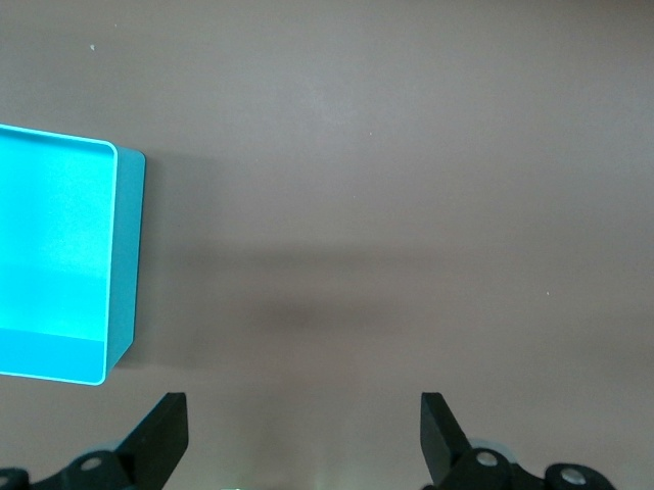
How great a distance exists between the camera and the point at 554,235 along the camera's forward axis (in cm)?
60.1

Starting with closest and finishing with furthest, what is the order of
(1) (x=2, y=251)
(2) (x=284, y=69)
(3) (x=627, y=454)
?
(2) (x=284, y=69) → (1) (x=2, y=251) → (3) (x=627, y=454)

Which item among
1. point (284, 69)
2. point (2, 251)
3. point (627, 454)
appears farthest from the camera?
point (627, 454)

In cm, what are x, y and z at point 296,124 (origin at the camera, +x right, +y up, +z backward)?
(-4.7, 17.7, -55.9)

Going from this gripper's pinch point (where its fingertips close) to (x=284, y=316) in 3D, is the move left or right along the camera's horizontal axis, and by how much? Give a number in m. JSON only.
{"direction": "left", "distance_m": 0.061}

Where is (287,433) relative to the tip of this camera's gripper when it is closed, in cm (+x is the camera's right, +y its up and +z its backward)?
(-6.1, -24.8, -50.0)

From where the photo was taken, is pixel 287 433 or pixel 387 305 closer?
pixel 387 305

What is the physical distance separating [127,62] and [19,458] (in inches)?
26.25

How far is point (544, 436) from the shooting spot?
2.219ft

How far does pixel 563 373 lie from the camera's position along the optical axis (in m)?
0.651

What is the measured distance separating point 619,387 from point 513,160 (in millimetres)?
431

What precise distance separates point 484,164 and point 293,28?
0.330 m

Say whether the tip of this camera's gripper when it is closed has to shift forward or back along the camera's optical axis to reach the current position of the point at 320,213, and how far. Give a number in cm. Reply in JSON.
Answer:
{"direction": "forward", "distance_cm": 42.2}

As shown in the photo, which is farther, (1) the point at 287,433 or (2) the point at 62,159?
(1) the point at 287,433

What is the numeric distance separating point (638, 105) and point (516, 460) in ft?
1.969

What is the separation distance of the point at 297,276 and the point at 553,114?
0.439 m

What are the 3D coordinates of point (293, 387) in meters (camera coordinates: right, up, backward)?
(-0.059, -0.226, -0.646)

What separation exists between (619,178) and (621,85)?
0.131m

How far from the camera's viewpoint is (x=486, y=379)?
65.0 centimetres

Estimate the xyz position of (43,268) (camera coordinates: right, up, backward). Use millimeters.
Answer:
(-433, -30, -593)

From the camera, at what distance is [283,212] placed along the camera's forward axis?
0.585m

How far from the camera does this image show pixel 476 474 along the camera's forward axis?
0.318 ft

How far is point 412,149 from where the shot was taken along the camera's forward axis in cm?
57.0

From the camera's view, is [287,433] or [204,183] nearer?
[204,183]

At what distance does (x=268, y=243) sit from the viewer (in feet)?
1.949

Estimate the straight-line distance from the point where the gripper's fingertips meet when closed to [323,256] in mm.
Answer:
439

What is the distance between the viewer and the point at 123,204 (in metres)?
0.504
